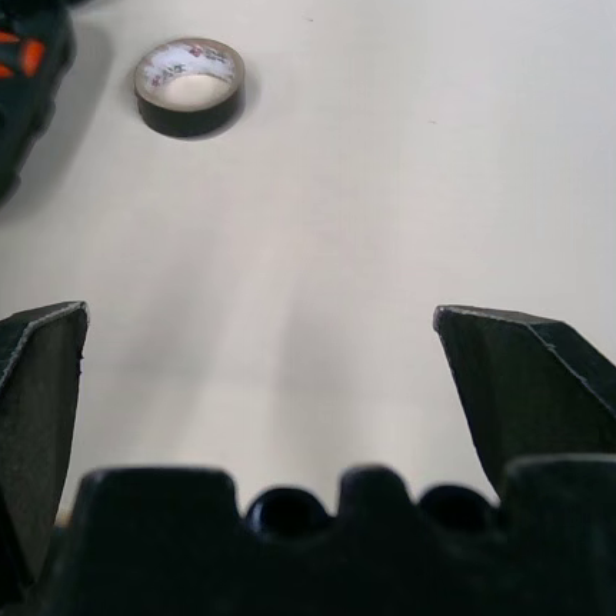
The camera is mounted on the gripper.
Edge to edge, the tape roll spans 0.047 metres.
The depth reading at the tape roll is 0.260 metres.
